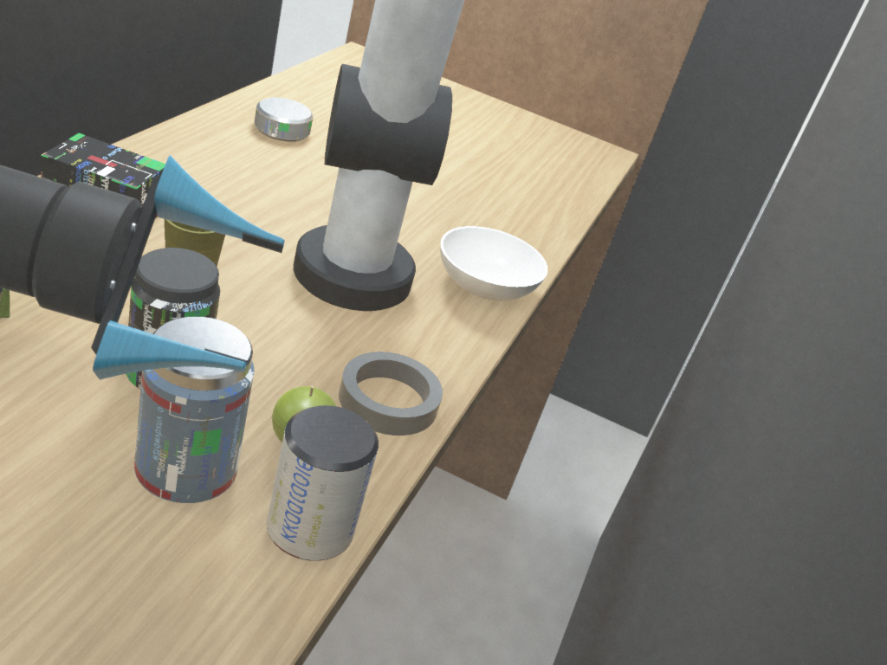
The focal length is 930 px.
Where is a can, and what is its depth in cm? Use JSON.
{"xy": [283, 119], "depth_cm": 135.9}
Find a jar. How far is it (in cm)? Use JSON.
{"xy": [193, 416], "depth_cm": 71.1}
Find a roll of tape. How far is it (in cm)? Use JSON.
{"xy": [399, 372], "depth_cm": 97.2}
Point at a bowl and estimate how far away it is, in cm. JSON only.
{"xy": [492, 263], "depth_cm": 121.7}
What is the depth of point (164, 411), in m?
0.712
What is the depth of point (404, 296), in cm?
109.3
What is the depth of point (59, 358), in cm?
87.6
